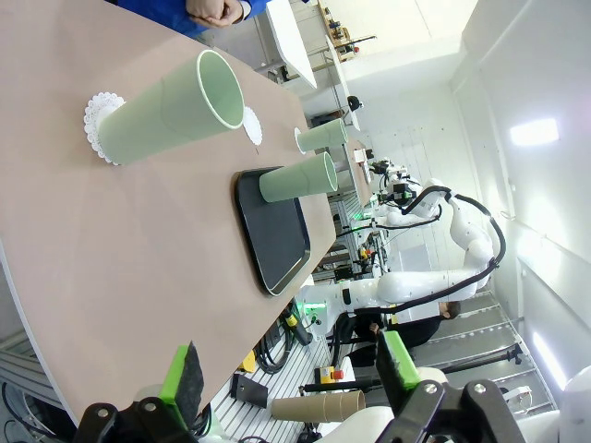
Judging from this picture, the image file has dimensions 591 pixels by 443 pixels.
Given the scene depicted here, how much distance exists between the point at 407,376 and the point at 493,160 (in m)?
4.830

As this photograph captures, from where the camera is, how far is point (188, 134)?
314 mm

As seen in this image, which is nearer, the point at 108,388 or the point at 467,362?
the point at 108,388

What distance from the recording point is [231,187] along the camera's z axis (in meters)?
0.614

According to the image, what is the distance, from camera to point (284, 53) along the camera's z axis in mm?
1280

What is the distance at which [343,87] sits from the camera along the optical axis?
151.87 inches

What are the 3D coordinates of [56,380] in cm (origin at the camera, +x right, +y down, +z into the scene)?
(-21.4, 14.0, 22.4)

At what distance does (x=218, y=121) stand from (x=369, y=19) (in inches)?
196.37

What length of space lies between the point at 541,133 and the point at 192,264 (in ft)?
11.019

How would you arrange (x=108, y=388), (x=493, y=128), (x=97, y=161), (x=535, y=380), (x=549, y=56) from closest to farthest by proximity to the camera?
(x=108, y=388), (x=97, y=161), (x=549, y=56), (x=535, y=380), (x=493, y=128)

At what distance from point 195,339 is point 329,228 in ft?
2.794

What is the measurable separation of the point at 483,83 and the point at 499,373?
3.615 m

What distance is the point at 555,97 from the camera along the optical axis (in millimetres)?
2120

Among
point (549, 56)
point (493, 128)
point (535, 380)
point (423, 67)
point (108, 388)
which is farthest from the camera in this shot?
point (423, 67)

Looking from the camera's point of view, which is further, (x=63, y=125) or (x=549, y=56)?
(x=549, y=56)

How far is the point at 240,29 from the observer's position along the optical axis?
1.802 m

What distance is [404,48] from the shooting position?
374.9cm

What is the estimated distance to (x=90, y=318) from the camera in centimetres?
28.2

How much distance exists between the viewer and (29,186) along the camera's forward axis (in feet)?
0.789

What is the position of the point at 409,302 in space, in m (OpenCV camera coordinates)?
(0.395, 0.263, 1.081)

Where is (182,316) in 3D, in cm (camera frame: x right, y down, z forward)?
(-14.8, 12.0, 41.5)

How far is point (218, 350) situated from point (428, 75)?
16.007ft

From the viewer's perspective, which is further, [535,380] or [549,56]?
[535,380]
